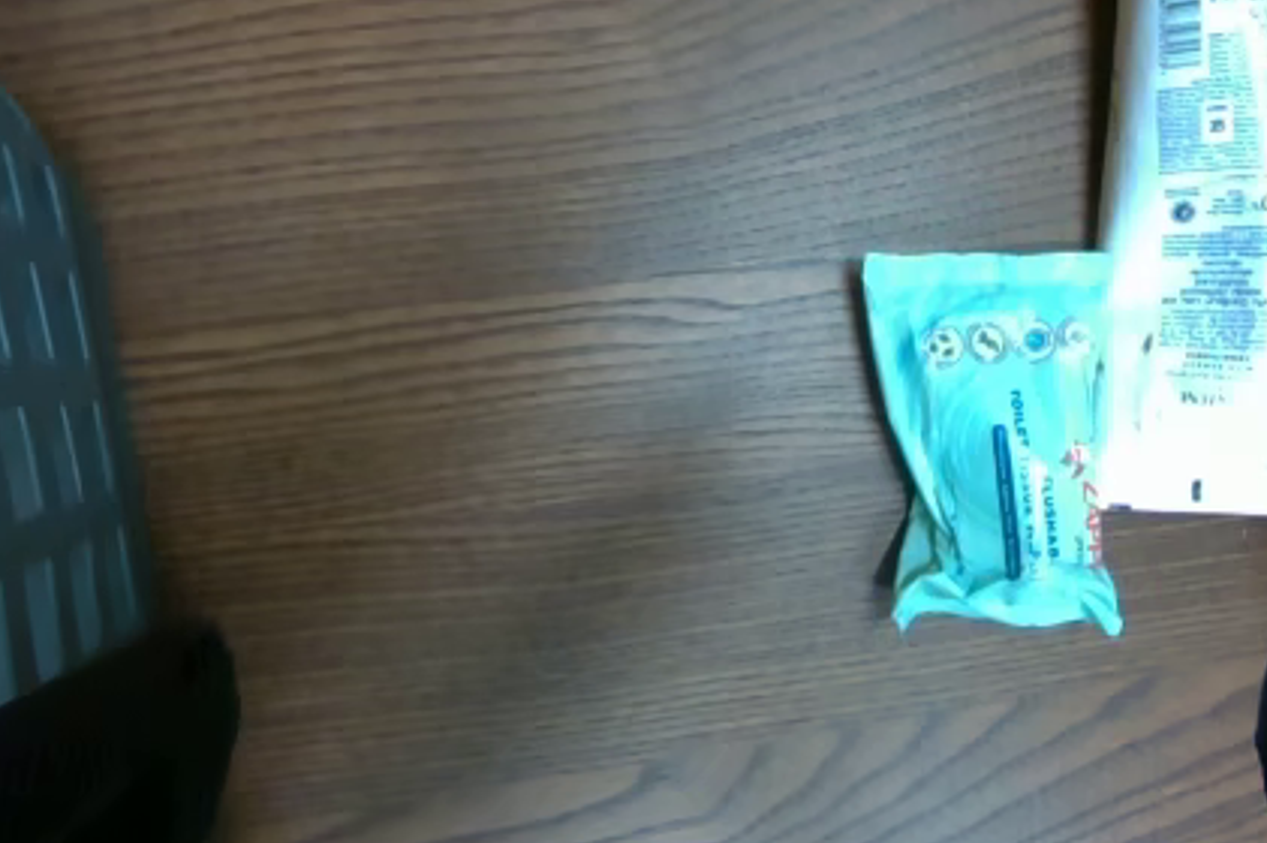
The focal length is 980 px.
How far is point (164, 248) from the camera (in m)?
0.316
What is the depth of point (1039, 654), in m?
0.347
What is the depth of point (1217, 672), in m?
0.355
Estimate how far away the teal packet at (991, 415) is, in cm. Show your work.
Actual size ≈ 12.0 cm
Opposite edges: (986, 256), (998, 620)
Size in pixels = sqrt((998 - 986)^2 + (620 - 256)^2) = 364 px
Depth = focal length * actual size / size in pixels = 980 * 12.0 / 364 = 32.3 cm
